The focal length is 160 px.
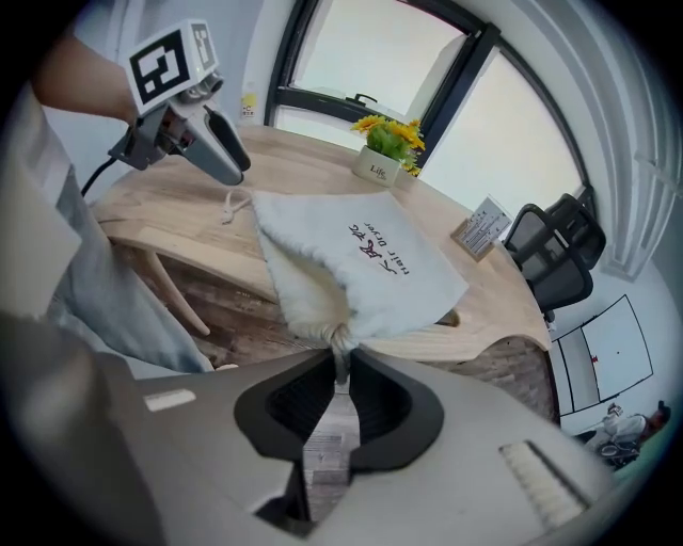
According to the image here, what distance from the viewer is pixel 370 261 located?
7.45 inches

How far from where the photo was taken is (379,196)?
311 mm

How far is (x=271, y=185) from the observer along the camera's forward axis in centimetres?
25.4

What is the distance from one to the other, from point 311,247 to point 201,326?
2.555 feet

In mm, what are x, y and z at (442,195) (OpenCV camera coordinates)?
(451, -342, 632)

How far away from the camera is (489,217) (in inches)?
11.88

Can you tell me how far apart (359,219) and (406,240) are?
8.2 cm

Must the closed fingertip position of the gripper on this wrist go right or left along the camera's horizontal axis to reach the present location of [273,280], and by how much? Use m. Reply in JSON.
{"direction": "left", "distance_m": 0.062}

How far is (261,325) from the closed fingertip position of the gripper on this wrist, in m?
0.790

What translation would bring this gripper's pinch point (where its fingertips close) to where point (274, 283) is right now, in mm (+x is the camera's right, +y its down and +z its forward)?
(-60, -40, 44)

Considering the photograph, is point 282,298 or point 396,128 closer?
point 282,298

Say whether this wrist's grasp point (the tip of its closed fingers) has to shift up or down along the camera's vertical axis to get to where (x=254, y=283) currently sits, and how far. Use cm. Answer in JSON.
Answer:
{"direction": "up", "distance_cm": 4.0}

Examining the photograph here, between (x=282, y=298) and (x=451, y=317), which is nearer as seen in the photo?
(x=282, y=298)

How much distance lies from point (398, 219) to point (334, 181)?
0.555ft

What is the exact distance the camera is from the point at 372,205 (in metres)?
0.273

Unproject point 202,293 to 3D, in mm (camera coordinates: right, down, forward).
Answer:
(-773, 130, 709)

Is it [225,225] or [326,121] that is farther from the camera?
[326,121]

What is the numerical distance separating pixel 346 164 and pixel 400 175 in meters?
0.268

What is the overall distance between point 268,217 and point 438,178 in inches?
45.09

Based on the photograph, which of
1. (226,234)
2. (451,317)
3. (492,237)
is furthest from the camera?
(492,237)

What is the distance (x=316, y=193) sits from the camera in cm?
27.9

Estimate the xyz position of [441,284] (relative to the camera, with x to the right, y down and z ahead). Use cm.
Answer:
(14.0, 2.0, 21.0)

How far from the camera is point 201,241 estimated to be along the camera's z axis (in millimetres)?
152

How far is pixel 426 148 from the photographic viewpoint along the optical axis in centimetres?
71.2

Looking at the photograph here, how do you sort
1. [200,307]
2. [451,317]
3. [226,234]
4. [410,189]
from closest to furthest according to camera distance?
[226,234]
[451,317]
[410,189]
[200,307]

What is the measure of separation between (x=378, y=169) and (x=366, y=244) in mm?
287

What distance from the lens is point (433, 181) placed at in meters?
0.913
